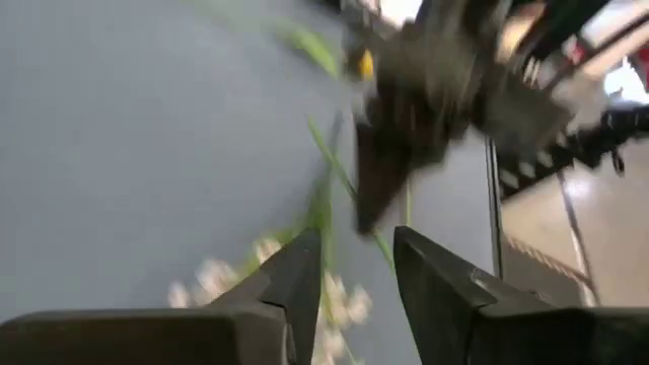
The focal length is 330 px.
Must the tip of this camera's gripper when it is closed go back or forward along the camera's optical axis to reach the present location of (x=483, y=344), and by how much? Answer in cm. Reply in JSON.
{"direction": "back", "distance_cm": 5.4}

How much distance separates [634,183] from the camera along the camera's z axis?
121.59 inches

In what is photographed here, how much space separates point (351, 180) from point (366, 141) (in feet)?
0.598

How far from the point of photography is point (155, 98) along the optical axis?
0.336 meters

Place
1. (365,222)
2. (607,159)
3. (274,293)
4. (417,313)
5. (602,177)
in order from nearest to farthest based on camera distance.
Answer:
(274,293), (417,313), (365,222), (607,159), (602,177)

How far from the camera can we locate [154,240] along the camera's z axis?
0.877 ft

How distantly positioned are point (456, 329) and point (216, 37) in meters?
0.451

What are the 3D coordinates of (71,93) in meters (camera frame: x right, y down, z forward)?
(-0.237, -0.085, 0.301)

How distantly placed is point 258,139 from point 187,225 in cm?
12.6

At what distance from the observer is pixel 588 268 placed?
2076 millimetres

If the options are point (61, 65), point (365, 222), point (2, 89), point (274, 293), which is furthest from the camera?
point (61, 65)

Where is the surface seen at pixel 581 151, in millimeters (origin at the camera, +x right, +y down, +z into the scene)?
(519, -70, 665)

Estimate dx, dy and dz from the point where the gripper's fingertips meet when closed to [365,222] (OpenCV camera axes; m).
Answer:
(0.015, 0.005, 0.110)

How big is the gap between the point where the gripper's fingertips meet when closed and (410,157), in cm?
10.6

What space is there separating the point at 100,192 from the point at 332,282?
21.4 cm

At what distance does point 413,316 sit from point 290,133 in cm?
32.3

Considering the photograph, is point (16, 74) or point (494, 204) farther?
point (494, 204)

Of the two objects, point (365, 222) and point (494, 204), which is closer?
point (365, 222)

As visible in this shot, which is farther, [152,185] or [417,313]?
[152,185]

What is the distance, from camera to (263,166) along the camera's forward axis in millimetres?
349

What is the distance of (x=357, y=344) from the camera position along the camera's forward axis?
0.961ft

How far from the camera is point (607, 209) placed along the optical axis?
8.538 feet

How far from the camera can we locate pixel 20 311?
0.211 m

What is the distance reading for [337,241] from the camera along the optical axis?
0.338 m

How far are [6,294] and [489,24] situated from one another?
0.352 metres

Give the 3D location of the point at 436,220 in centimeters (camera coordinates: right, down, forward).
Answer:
(13.7, 4.4, 41.4)

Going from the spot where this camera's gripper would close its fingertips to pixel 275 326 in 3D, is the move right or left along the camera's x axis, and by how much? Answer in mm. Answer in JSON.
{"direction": "left", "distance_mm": 18}
